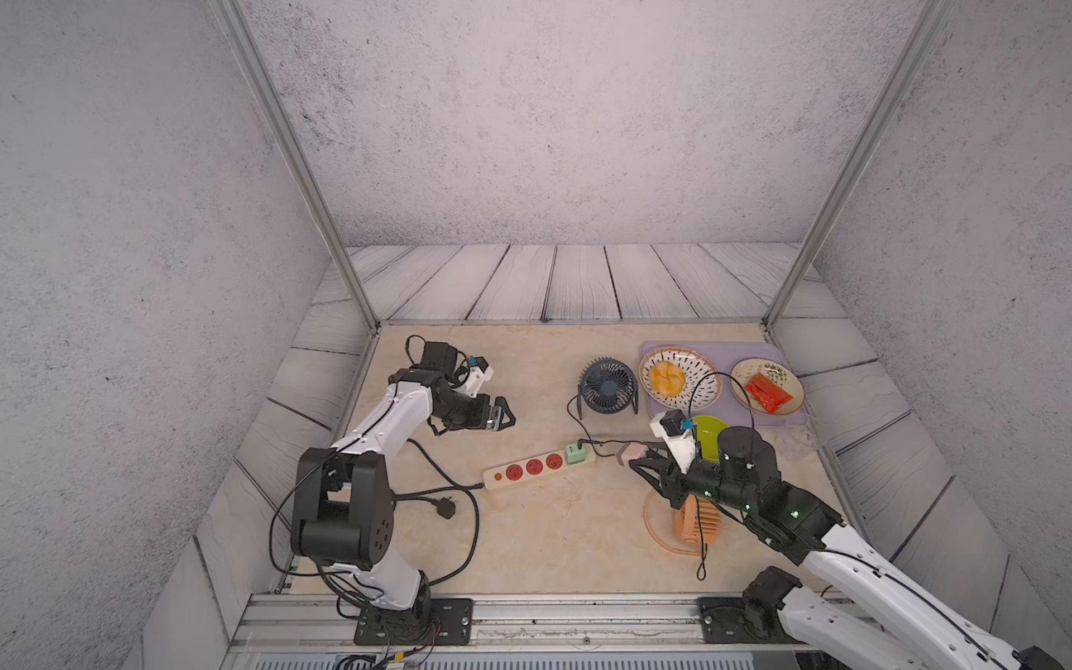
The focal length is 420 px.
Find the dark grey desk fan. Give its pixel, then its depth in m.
(612, 374), 0.970 m
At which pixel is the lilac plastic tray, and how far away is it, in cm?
(727, 355), 112.0 cm
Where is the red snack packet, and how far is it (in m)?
(760, 388), 1.045 m
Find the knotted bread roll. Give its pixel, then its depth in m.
(667, 379), 1.049 m
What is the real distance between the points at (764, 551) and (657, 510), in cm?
21.3
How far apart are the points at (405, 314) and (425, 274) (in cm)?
17.5
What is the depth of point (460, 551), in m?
0.830
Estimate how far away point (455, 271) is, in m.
1.141
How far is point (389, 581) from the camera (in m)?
0.573
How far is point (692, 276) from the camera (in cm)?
115.1
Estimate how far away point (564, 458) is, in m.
0.914
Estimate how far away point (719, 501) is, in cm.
61.7
